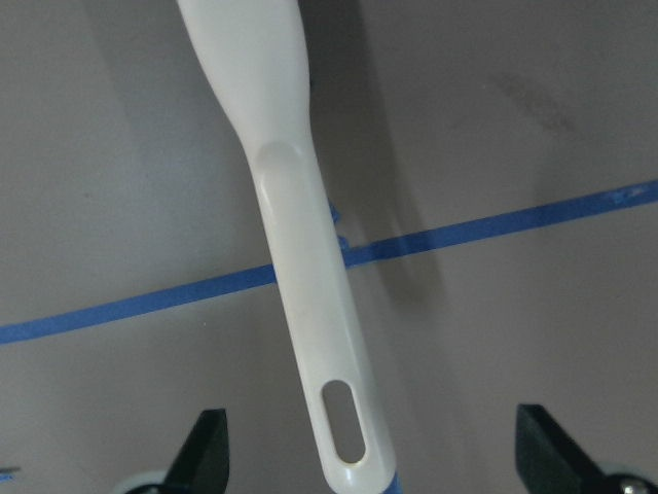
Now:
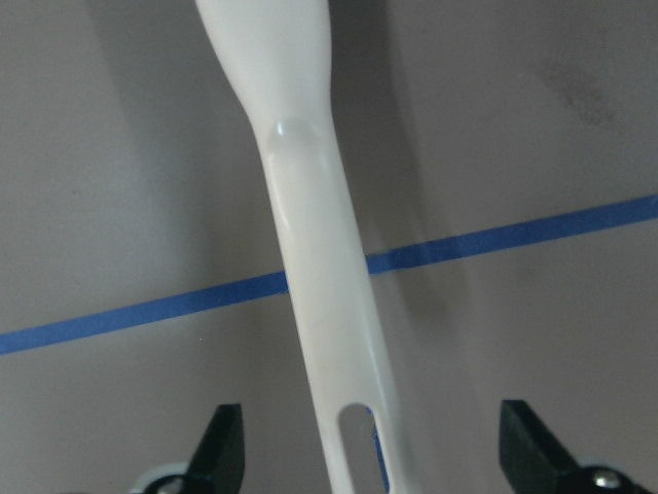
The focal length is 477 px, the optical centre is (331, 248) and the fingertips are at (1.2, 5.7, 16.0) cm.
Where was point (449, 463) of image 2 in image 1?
[430, 430]
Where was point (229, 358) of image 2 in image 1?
[231, 340]
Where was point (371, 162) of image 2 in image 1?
[352, 165]
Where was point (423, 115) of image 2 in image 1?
[396, 123]
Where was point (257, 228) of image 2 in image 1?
[252, 226]
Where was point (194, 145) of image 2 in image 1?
[193, 152]
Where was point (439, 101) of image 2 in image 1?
[411, 110]
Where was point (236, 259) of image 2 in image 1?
[234, 253]
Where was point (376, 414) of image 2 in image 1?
[353, 389]
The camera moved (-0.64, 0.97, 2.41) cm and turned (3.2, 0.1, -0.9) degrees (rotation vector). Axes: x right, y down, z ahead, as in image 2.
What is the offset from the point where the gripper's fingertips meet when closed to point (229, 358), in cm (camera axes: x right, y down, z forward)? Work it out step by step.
Match in image 1: (231, 340)
Lens distortion: small
With the camera's turn undone = (231, 340) rotated by (-3.2, -0.1, 0.9) degrees = (227, 366)
Parallax in y = 366 - 358 = 8 px, too small to triangulate
Depth by eye ~ 22.1 cm
Right of the camera = (x - centre x) * depth / focal length = (229 - 331) * 22.1 / 477 = -4.7 cm
Down from the camera = (y - centre y) * depth / focal length = (358 - 248) * 22.1 / 477 = 5.1 cm
From the fingertips = (right, down, depth) - fingertips = (-4.7, 5.1, 22.1) - (1.2, 5.7, 16.0) = (-5.9, -0.6, 6.1) cm
Would the fingertips close on that exact spot? no
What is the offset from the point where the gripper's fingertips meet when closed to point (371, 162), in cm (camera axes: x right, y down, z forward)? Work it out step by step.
Match in image 1: (352, 165)
Lens distortion: small
With the camera's turn undone = (352, 165) rotated by (-3.2, -0.1, 0.9) degrees = (352, 193)
Parallax in y = 193 - 162 = 31 px
Pixels from centre = 193 - 248 = -55 px
Depth = (focal length * move down - pixels from centre * move ahead) / parallax = (477 * 0.97 - (-55) * 2.41) / 31 = (462.69 - (-132.55)) / 31 = 595.24 / 31 = 19.2 cm
Right of the camera = (x - centre x) * depth / focal length = (371 - 331) * 19.2 / 477 = 1.6 cm
Down from the camera = (y - centre y) * depth / focal length = (162 - 248) * 19.2 / 477 = -3.5 cm
From the fingertips = (right, down, depth) - fingertips = (1.6, -3.5, 19.2) - (1.2, 5.7, 16.0) = (0.4, -9.2, 3.2) cm
Would the fingertips close on that exact spot? no
